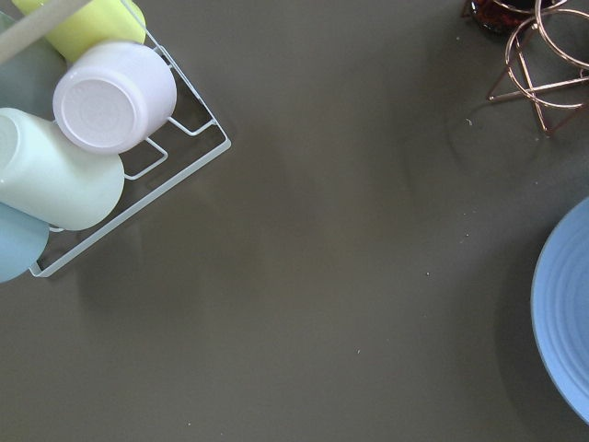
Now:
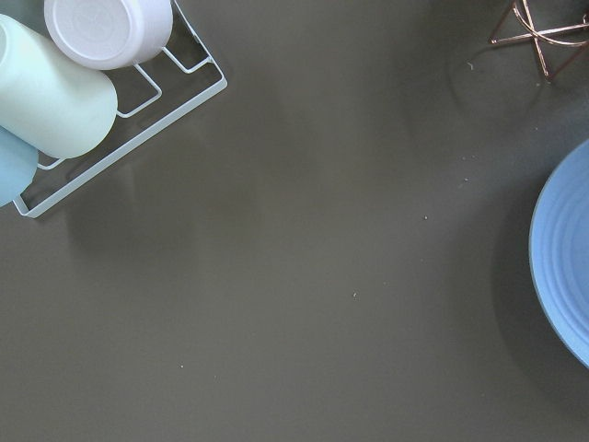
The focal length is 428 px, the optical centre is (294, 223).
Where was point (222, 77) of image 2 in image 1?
[226, 139]
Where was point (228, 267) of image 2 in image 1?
[235, 325]
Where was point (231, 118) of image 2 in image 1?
[235, 177]
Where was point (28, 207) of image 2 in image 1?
[41, 268]
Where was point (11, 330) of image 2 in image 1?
[25, 388]
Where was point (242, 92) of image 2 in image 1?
[246, 151]
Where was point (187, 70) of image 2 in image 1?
[192, 133]
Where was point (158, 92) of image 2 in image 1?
[164, 155]
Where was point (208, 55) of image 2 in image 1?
[212, 118]
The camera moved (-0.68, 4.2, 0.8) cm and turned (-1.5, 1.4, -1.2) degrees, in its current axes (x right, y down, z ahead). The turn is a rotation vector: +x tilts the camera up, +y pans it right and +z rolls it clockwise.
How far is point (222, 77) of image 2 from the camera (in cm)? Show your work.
Match in image 1: (226, 139)
Lens distortion: small
Corrected for the turn = (226, 139) rotated by (1.5, -1.4, 1.2) degrees = (217, 125)
Disparity in y = 125 − 77 = 48 px
Pixels from centre = 125 − 223 = -98 px
Depth = (focal length × move down − pixels from centre × move ahead) / disparity = (428 × 4.2 − (-98) × 0.8) / 48 = (1797.6 − (-78.4)) / 48 = 1876 / 48 = 39.1 cm
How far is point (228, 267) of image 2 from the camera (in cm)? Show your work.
Match in image 1: (235, 325)
Lens distortion: small
Corrected for the turn = (235, 325) rotated by (1.5, -1.4, 1.2) degrees = (223, 312)
Disparity in y = 312 − 267 = 45 px
Pixels from centre = 312 − 223 = 89 px
Depth = (focal length × move down − pixels from centre × move ahead) / disparity = (428 × 4.2 − 89 × 0.8) / 45 = (1797.6 − 71.2) / 45 = 1726.4 / 45 = 38.4 cm
